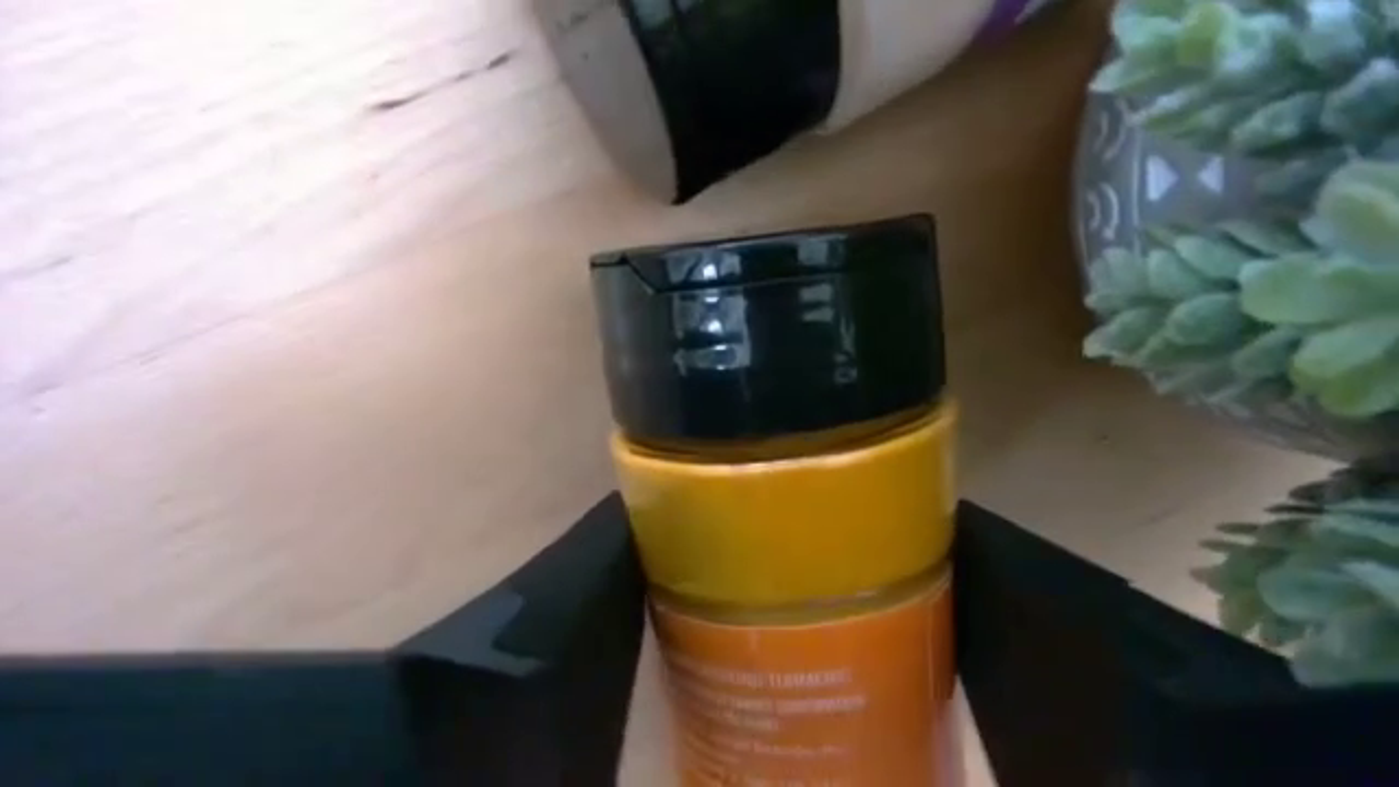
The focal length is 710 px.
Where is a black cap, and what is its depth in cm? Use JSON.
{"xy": [774, 329], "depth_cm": 7.6}
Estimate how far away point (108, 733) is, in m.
0.04
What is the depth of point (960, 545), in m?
0.09
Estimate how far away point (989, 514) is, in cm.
9.2
